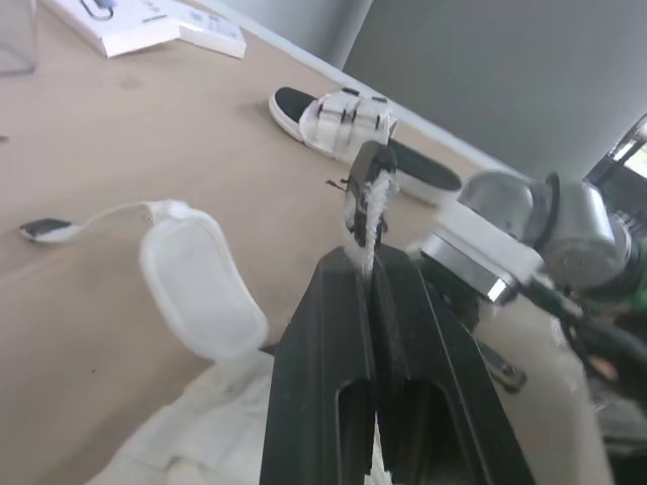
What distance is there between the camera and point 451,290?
23.6cm

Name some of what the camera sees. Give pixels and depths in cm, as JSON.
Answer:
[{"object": "strap", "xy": [366, 198], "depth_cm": 7.8}]

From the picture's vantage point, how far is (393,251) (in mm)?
79

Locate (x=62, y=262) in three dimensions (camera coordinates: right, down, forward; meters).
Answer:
(-0.155, 0.011, 0.232)

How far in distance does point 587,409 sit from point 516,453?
0.362m

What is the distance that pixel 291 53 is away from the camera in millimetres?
747

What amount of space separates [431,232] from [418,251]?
0.050 feet

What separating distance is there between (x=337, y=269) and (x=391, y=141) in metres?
0.483

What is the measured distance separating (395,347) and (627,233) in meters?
0.301

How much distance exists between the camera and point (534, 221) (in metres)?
0.279

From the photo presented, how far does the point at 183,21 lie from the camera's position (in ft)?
1.770

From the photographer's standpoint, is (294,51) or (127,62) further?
(294,51)

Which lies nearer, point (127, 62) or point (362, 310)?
point (362, 310)

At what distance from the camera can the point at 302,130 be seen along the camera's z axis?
1.504ft

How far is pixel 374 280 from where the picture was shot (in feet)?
0.243

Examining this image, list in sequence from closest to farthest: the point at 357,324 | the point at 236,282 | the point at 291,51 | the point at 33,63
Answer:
the point at 357,324, the point at 236,282, the point at 33,63, the point at 291,51

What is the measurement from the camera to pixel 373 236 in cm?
7.9

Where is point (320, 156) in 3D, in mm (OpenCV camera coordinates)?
(-7, -102, 470)
